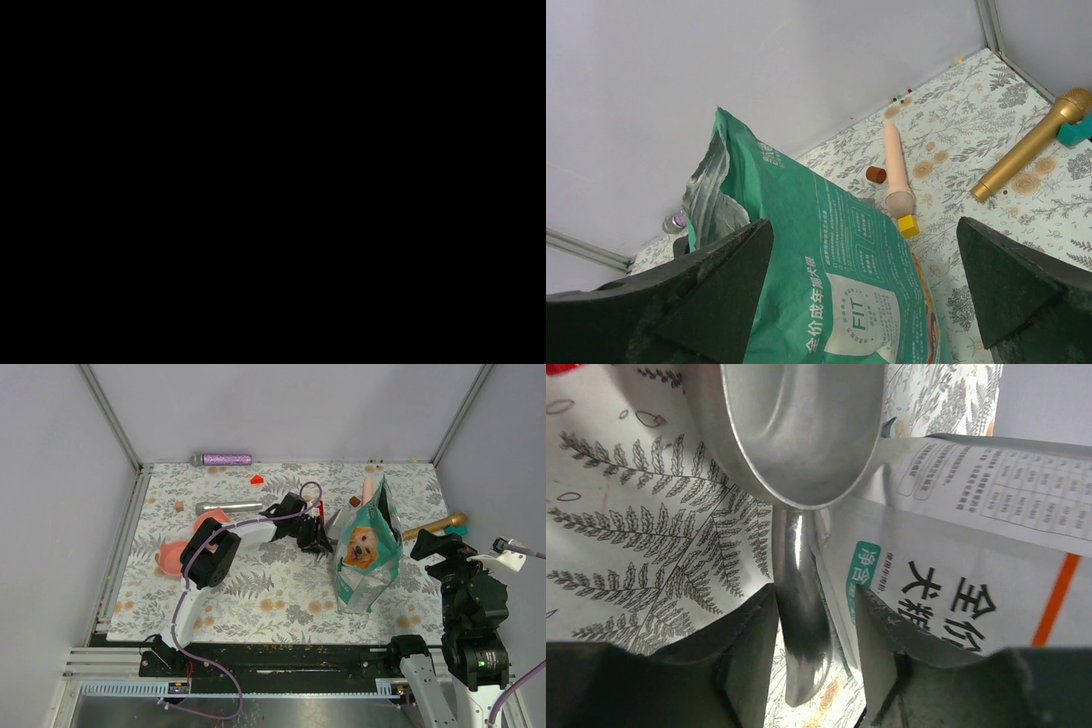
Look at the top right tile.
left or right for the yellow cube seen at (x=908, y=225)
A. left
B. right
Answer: B. right
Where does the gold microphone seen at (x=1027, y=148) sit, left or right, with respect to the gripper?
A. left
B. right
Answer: B. right
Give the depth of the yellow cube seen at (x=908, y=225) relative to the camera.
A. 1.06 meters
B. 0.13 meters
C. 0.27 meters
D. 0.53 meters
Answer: D. 0.53 meters
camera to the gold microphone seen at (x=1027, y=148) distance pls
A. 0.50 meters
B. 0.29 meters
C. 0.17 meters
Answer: A. 0.50 meters
